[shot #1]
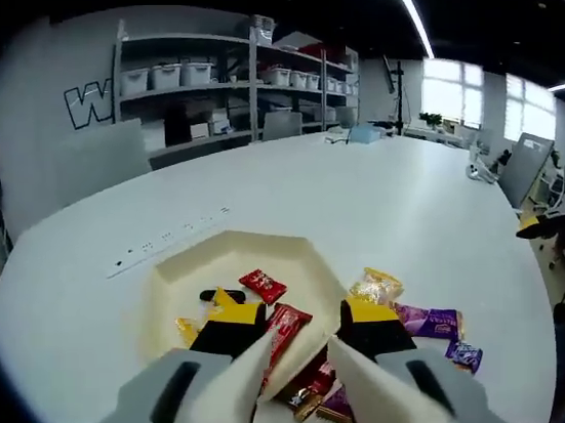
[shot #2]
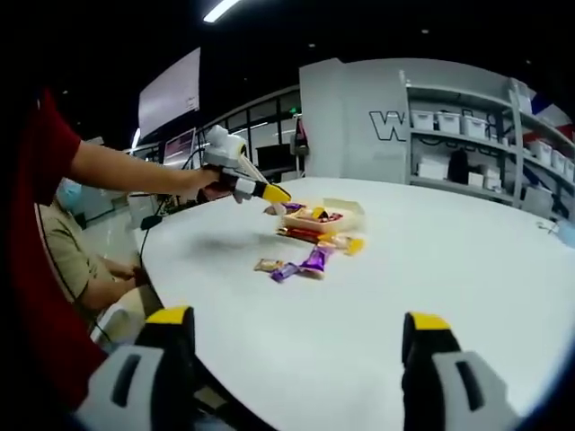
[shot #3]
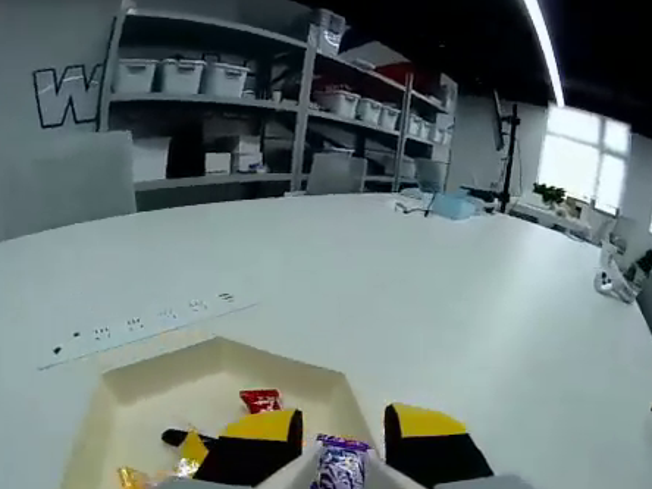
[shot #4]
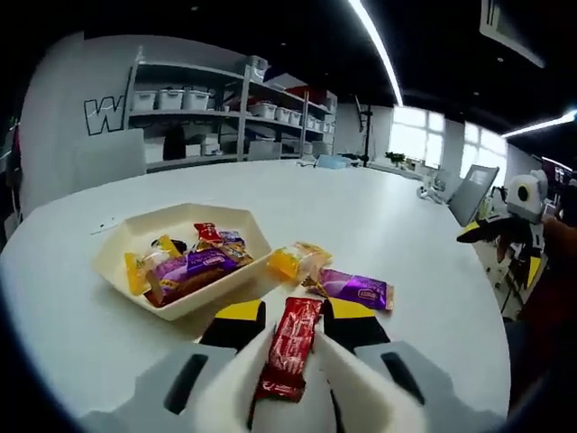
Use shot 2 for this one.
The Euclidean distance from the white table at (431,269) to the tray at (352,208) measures 0.289m.
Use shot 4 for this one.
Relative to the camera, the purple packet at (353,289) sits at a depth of 0.156m.
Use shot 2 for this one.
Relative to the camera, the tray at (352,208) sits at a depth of 0.492m.
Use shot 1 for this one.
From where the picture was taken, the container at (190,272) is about 0.241m away.
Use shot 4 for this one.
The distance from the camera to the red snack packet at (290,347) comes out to 0.084m.
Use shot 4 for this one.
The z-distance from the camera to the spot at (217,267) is 0.140m.
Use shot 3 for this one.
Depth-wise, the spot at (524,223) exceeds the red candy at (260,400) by 1.119m.
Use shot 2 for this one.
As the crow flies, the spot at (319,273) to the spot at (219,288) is 0.145m.
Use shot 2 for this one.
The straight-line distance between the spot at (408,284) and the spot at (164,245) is 0.502m.
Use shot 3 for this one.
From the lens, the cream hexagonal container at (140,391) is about 0.187m away.
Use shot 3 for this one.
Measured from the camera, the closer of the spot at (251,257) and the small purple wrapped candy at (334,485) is the small purple wrapped candy at (334,485).
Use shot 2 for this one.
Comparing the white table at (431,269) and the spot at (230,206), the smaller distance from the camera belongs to the white table at (431,269).
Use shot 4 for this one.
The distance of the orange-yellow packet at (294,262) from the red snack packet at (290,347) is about 0.106m.
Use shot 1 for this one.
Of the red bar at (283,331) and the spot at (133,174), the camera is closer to the red bar at (283,331).
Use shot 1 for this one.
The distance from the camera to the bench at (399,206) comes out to 0.390m.
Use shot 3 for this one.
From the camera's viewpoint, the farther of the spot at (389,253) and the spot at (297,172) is the spot at (297,172).
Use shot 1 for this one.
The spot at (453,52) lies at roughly 2.688m from the camera.
